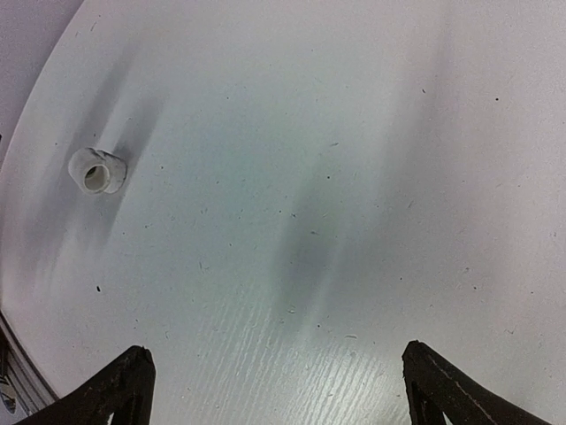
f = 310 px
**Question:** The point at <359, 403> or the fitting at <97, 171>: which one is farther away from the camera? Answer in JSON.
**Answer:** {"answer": "fitting at <97, 171>"}

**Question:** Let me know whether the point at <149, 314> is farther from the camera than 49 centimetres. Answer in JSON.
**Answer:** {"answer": false}

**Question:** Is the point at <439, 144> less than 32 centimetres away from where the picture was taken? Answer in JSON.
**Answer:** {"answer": true}

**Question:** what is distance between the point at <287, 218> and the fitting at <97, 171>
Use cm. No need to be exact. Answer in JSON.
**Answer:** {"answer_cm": 17}

